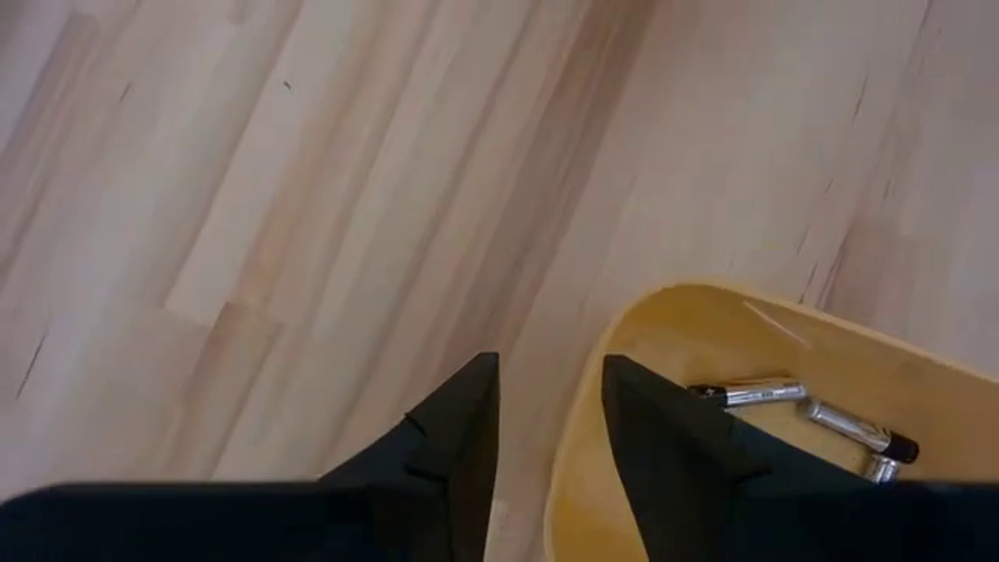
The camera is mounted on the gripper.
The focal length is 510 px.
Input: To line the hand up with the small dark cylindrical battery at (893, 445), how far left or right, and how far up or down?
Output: 142 millimetres to the right, 69 millimetres down.
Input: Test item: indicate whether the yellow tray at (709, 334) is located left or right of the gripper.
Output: Right.
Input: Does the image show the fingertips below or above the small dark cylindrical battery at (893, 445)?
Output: Above.
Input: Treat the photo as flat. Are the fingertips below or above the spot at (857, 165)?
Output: Below.
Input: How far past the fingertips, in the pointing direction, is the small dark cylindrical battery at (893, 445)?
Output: 66 millimetres.
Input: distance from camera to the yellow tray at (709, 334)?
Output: 202 millimetres.
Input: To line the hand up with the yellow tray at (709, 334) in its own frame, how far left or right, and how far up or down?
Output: 72 millimetres to the right, 32 millimetres down.
